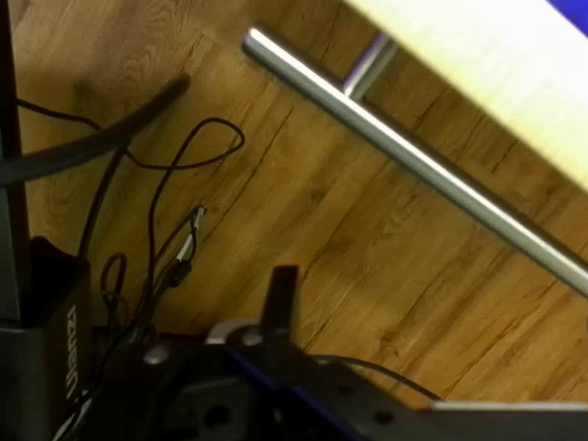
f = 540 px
the spot at (4, 256) ↔ the spot at (14, 302) distance (centimetres):
2.4
the spot at (333, 167) ↔ the spot at (84, 372) distance (centimetres):
68.1
the spot at (73, 157) ↔ the spot at (408, 18) distance (centimetres):
17.0
distance camera to the spot at (73, 157) (centimetres):
24.6
